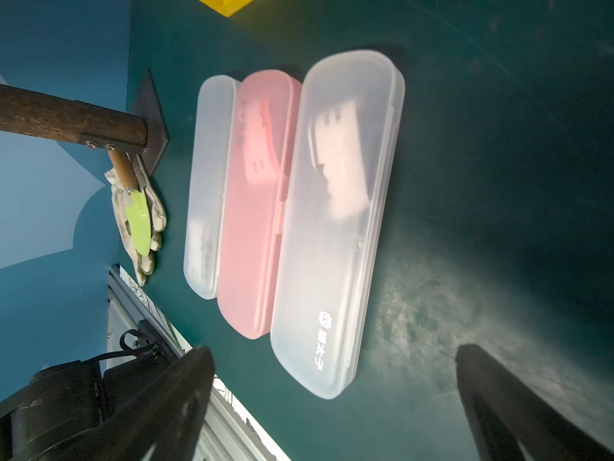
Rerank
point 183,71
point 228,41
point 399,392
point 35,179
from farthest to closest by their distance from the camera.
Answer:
point 35,179, point 183,71, point 228,41, point 399,392

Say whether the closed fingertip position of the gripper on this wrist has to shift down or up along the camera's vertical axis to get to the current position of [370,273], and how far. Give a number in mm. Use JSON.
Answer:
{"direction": "up", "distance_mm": 20}

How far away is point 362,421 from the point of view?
18.5cm

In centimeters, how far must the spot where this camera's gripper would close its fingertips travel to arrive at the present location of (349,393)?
11.7

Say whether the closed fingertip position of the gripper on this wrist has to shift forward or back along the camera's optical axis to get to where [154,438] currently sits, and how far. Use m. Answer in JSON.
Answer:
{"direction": "back", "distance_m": 0.022}

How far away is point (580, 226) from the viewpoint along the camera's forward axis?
0.104 m

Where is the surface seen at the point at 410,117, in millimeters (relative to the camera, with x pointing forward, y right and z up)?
(153, 64, 66)

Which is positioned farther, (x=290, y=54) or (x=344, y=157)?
(x=290, y=54)

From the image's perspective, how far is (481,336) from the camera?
5.20 inches

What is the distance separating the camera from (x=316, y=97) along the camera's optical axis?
183mm

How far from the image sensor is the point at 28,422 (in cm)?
28.9

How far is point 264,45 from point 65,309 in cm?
65.2

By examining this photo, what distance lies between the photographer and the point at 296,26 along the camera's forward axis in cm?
21.3

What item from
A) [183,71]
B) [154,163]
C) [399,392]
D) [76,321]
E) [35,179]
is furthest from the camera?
[76,321]

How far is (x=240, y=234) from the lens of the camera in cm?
24.9

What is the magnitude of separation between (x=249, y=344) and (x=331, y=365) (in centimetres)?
12.1

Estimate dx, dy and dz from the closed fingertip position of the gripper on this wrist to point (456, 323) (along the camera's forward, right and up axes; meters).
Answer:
(0.043, 0.075, -0.002)

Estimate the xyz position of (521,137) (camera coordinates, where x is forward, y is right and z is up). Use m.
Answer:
(0.115, 0.105, 0.042)

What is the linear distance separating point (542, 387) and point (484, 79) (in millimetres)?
144

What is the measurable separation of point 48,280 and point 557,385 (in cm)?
75.7

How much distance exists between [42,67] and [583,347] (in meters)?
0.730

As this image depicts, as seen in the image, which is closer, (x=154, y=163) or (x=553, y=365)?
(x=553, y=365)

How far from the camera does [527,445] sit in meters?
0.063

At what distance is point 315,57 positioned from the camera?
0.201m

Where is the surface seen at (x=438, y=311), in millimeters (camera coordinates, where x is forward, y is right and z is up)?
(146, 77, -43)

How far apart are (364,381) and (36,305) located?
675 mm

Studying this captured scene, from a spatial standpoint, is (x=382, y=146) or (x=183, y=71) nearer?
(x=382, y=146)
